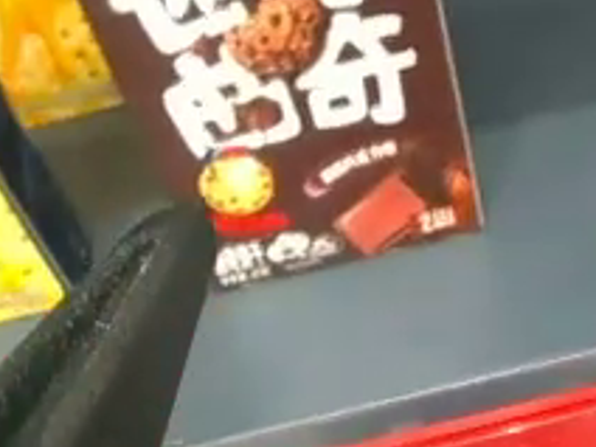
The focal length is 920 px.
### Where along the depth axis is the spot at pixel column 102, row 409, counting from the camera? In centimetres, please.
9.2cm.

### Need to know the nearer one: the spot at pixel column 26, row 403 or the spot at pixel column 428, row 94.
The spot at pixel column 26, row 403, it seems.

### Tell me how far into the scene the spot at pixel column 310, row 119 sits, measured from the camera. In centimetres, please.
26.2cm.

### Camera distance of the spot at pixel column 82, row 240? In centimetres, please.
It's about 33.2cm away.

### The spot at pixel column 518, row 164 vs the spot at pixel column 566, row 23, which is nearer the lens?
That's the spot at pixel column 518, row 164.

